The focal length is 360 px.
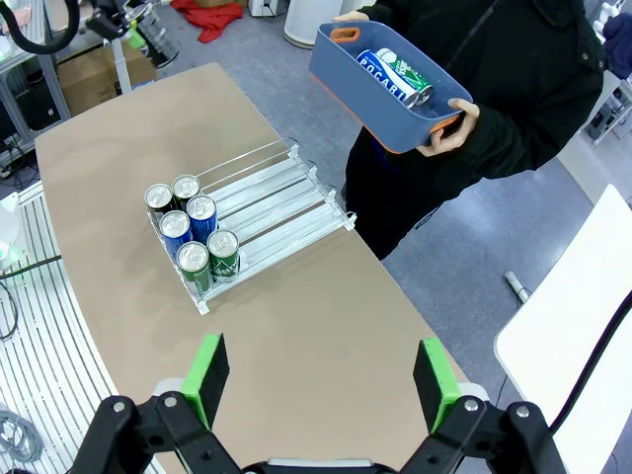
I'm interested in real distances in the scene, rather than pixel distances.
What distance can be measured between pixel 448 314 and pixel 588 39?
5.049ft

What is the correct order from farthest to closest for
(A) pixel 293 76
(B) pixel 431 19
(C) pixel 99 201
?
(A) pixel 293 76
(C) pixel 99 201
(B) pixel 431 19

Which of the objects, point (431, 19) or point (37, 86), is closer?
point (431, 19)

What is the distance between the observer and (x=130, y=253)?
26.18 inches

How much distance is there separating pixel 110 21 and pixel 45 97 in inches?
69.40

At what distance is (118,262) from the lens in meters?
0.653

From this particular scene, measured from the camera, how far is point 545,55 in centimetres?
50.6

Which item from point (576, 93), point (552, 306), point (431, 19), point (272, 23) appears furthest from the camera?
point (272, 23)

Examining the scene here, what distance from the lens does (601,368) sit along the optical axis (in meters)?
0.762

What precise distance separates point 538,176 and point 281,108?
6.749 ft

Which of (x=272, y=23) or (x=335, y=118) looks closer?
(x=335, y=118)

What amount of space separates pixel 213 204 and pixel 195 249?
89 millimetres

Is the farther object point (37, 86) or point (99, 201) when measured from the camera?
point (37, 86)

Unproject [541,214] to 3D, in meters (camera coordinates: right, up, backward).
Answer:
(1.677, 0.242, -2.251)

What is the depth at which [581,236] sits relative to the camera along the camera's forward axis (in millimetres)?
970

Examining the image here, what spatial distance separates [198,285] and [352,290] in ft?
1.001

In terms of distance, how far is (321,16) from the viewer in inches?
84.87

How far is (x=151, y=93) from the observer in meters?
0.861

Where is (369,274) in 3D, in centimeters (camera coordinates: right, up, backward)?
(11.7, -5.6, -74.6)

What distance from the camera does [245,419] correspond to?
1.890ft

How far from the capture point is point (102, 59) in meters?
1.579

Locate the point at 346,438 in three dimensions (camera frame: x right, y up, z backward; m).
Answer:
(0.058, -0.353, -0.591)

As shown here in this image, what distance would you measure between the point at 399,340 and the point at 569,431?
0.570m
